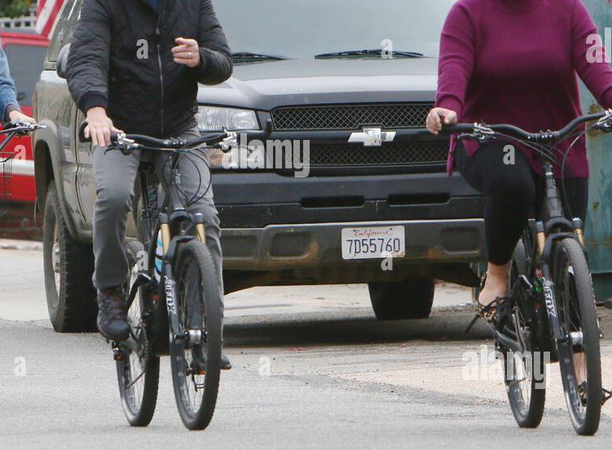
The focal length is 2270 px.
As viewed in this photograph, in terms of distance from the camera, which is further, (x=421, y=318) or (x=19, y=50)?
(x=19, y=50)

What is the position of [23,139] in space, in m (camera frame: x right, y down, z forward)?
(-2.25, -0.68, 18.05)

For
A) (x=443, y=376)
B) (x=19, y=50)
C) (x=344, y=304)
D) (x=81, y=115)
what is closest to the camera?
(x=443, y=376)

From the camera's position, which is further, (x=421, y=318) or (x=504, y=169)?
(x=421, y=318)

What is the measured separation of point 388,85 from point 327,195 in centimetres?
63

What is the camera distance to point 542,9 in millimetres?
8163

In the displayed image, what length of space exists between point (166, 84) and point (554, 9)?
145cm

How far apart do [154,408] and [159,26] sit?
1.41 m

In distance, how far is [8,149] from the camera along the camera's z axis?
1727cm

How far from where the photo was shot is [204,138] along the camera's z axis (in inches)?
318

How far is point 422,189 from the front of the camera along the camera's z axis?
11.3m

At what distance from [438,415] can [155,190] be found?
1.40 metres

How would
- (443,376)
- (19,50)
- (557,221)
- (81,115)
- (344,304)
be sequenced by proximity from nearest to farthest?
(557,221) < (443,376) < (81,115) < (344,304) < (19,50)

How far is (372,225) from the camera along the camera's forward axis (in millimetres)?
11212

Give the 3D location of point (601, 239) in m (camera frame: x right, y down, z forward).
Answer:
(1.74, 0.09, 13.41)

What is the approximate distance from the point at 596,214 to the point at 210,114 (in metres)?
3.16

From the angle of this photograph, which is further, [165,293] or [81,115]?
[81,115]

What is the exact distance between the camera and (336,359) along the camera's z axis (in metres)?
11.3

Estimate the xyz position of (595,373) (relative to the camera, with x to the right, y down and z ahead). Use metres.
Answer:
(0.96, 0.49, 7.54)

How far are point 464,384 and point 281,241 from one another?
66.8 inches

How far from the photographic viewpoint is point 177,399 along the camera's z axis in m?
8.25

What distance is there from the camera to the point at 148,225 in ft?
27.5

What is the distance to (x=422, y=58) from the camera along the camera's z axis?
11885 mm
